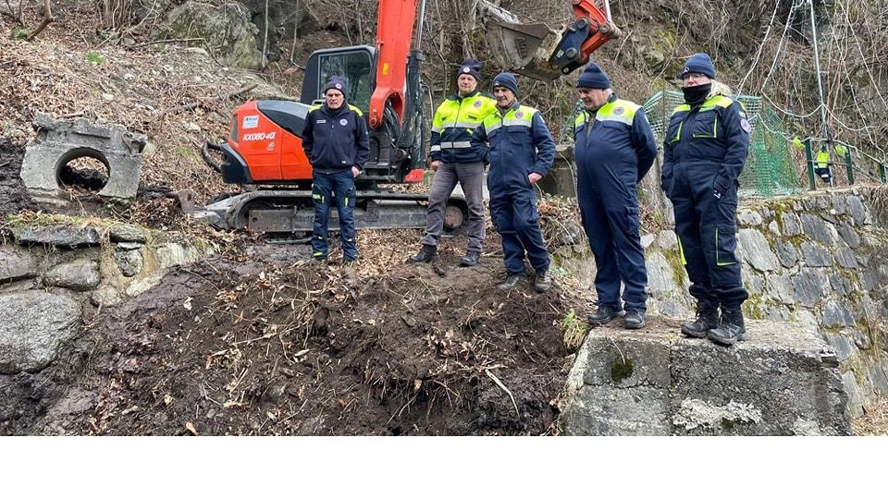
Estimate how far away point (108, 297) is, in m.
5.47
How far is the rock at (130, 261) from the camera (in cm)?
565.6
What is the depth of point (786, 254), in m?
9.22
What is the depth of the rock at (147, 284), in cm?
562.9
